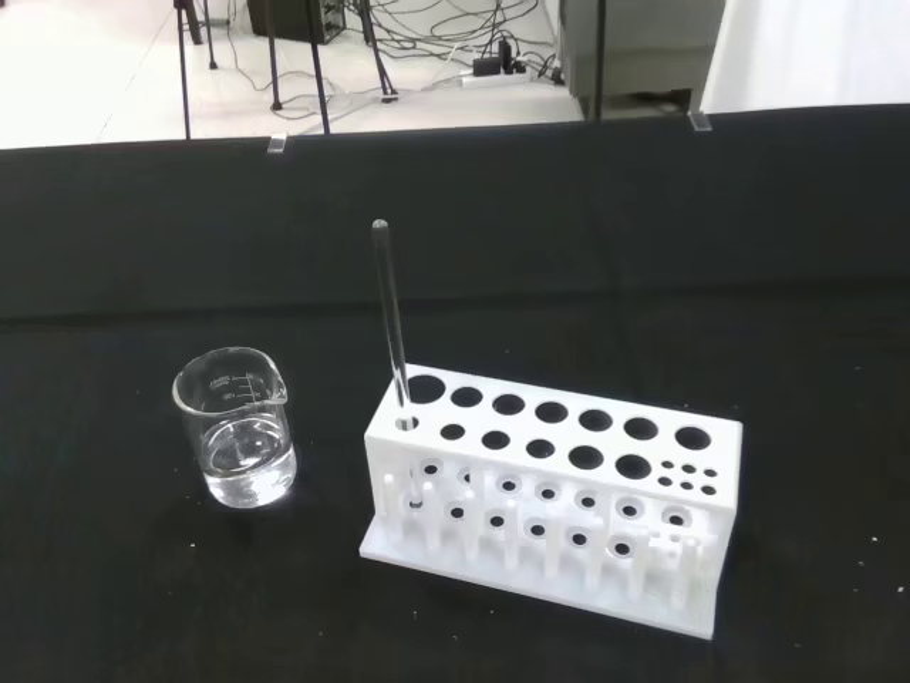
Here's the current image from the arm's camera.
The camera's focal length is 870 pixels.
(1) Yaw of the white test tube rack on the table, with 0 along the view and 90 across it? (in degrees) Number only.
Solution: 72
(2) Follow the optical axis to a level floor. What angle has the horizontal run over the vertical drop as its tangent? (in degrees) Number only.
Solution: 49
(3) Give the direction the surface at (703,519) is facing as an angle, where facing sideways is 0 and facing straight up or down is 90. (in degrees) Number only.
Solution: 4
